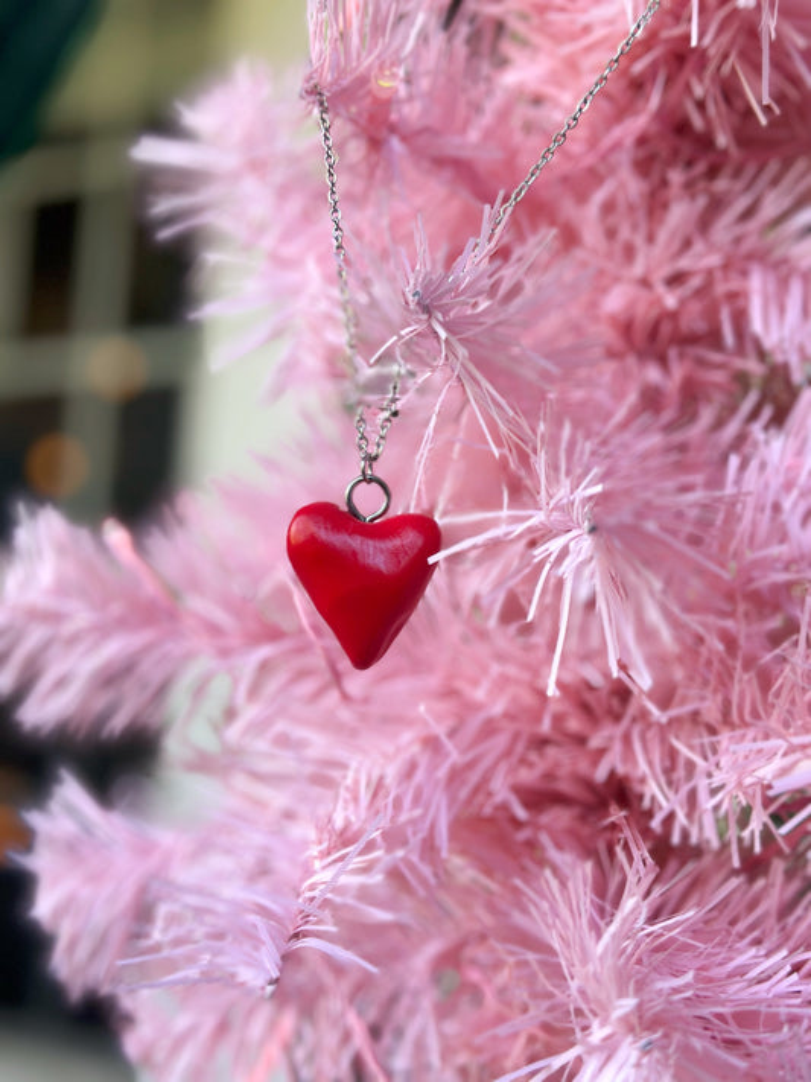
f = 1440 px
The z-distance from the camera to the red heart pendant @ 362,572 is 19.9 cm.
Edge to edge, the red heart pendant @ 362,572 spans 2.1 cm.
